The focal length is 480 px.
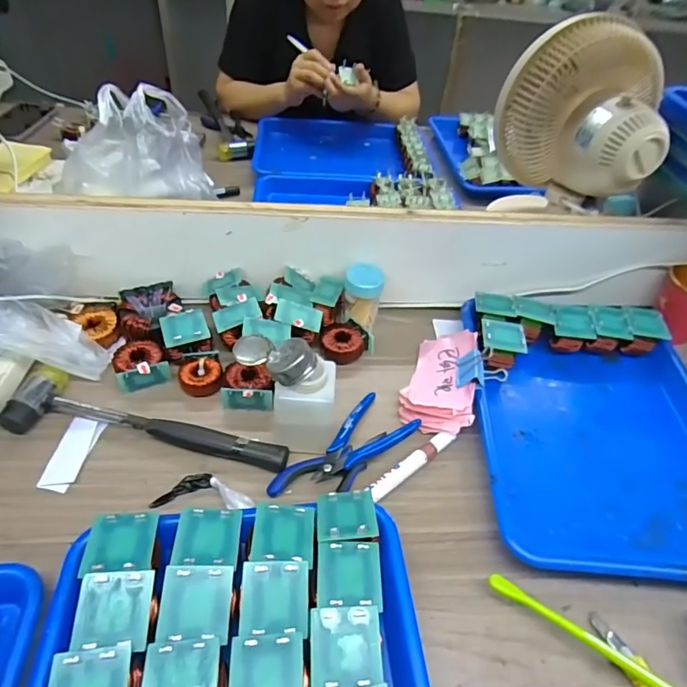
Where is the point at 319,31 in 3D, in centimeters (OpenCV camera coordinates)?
(-5.1, -66.0, 100.9)

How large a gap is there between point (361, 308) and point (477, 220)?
0.561ft

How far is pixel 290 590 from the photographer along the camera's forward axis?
0.326 meters

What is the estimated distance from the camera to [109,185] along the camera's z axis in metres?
0.570

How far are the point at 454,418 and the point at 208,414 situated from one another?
0.252 metres

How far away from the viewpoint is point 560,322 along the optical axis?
561 millimetres

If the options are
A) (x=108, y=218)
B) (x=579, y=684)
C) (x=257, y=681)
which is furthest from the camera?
(x=108, y=218)

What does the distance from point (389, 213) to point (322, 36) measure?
2.282ft

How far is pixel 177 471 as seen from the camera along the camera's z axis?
0.437 meters

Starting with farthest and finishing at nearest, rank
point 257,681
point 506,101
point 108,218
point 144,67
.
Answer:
point 144,67 → point 506,101 → point 108,218 → point 257,681

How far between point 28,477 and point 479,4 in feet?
7.121

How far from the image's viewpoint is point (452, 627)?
0.360m

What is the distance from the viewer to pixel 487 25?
1904 mm

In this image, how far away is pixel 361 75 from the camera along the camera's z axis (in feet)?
2.863

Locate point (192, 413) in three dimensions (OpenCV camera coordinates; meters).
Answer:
(-0.157, 0.073, 0.496)

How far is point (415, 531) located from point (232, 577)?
6.32 inches

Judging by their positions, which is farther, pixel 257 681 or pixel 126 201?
pixel 126 201

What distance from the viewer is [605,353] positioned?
0.592 metres

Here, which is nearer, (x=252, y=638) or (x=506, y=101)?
(x=252, y=638)

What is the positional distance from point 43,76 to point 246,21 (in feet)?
3.540

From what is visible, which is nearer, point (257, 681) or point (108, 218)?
point (257, 681)

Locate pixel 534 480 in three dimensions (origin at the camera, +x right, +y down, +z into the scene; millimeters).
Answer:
(182, 131, 454)

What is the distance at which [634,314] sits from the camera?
0.581 meters
